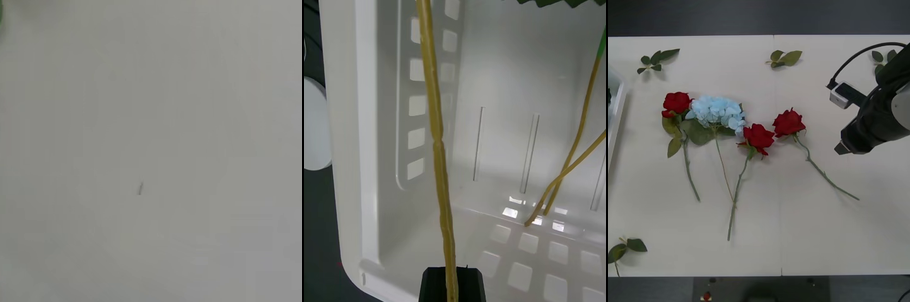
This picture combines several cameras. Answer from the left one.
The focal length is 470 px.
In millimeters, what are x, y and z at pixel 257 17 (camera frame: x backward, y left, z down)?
(-221, -50, -63)

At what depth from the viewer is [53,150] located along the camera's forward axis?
0.232 metres

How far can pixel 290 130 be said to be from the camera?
242 millimetres

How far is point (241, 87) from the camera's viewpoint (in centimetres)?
23.2

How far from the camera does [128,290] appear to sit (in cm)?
26.2

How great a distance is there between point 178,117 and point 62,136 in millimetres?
58

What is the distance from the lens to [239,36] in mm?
224

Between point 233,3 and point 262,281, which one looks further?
point 262,281

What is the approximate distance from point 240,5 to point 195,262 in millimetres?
134

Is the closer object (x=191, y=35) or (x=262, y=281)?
(x=191, y=35)

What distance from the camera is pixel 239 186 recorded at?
24.9cm

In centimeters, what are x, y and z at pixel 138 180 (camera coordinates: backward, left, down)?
(-24.2, 0.7, 1.4)

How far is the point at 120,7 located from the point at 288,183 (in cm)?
12.3

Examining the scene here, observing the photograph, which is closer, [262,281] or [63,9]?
[63,9]

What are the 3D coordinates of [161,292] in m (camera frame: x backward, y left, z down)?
(-0.265, -0.005, 0.075)

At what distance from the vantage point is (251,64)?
0.229 meters

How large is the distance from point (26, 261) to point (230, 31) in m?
0.157

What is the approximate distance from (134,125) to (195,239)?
0.070m

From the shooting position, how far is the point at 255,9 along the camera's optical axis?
22.0 cm

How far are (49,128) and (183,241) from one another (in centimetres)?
9.2

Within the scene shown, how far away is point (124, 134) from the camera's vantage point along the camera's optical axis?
0.233 meters
